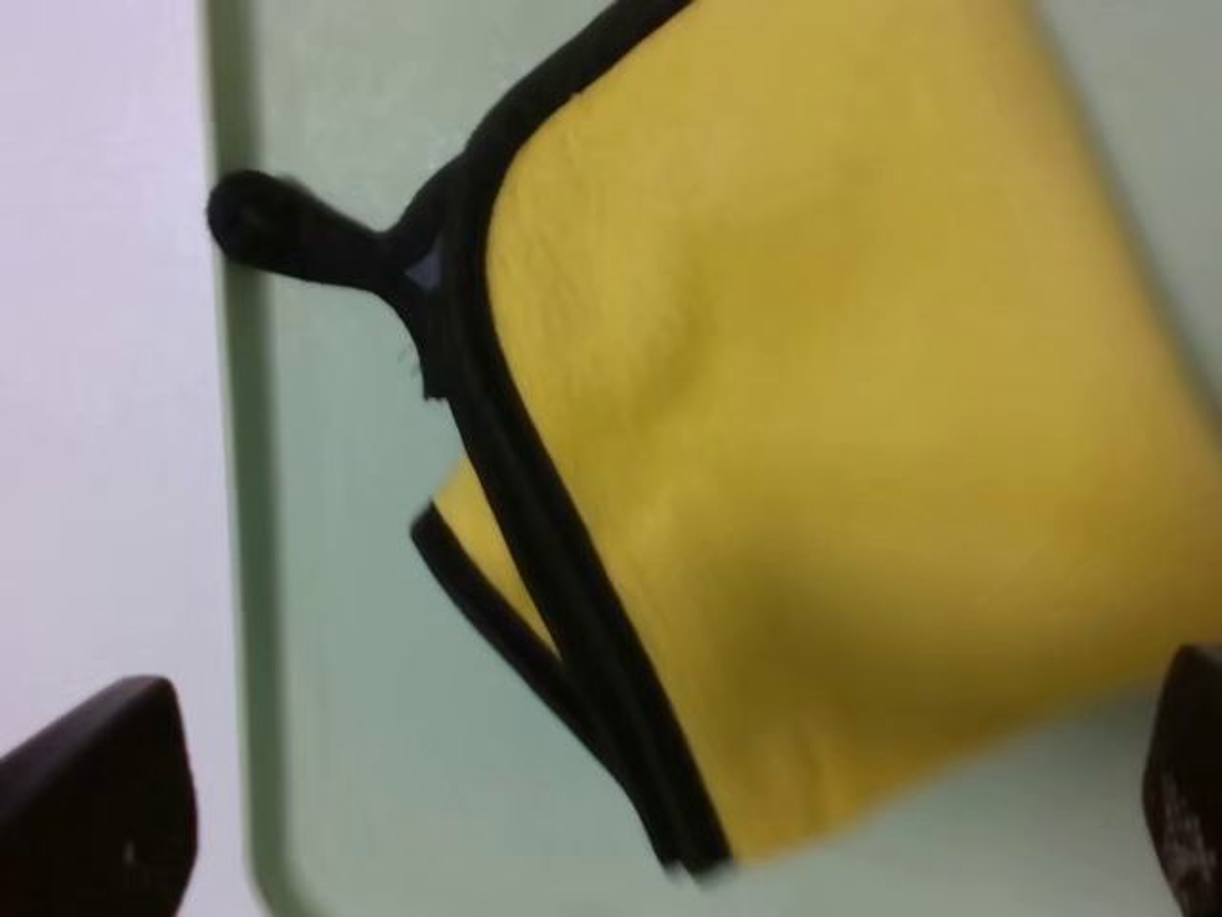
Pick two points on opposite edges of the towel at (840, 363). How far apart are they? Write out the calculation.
Physical size ≈ 16.6 cm
Opposite edges: (421, 552), (1128, 234)
Size in pixels = √((1128 - 421)² + (552 - 234)²) = 775 px
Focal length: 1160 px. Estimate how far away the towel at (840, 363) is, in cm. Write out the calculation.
Distance = focal length × physical size / size in pixels = 1160 × 16.6 / 775 = 24.8 cm
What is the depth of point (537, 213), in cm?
24.5
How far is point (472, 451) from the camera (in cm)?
25.7
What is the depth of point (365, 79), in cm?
25.7
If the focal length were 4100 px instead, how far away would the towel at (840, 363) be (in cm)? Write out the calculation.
Distance = focal length × physical size / size in pixels = 4100 × 16.6 / 775 = 87.8 cm
